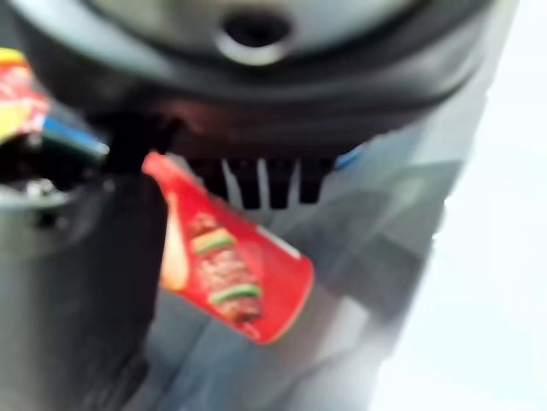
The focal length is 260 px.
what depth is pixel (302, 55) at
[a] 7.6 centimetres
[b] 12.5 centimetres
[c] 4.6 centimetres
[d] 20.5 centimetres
[c] 4.6 centimetres
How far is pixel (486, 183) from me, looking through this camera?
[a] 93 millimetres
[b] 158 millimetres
[a] 93 millimetres
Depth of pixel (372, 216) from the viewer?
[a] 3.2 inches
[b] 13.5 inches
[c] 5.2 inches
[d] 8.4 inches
[c] 5.2 inches
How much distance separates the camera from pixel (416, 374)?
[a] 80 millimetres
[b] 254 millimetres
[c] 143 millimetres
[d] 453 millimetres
[a] 80 millimetres
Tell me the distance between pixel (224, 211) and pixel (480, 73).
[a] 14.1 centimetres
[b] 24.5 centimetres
[a] 14.1 centimetres
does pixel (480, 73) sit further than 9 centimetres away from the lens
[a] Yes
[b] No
[a] Yes
